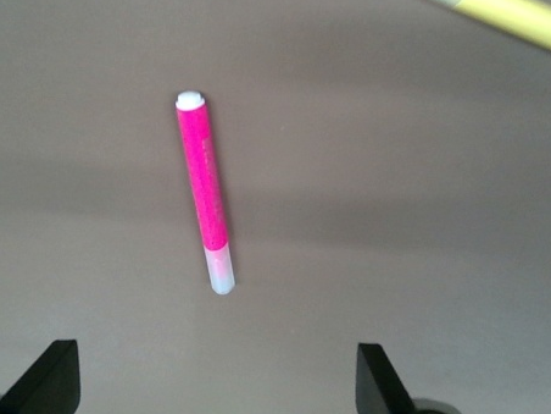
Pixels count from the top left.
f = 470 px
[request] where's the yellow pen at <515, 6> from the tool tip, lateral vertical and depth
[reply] Right 133 mm / up 134 mm / forward 68 mm
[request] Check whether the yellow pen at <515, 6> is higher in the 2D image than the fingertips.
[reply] Yes
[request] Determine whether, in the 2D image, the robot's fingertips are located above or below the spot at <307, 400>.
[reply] Above
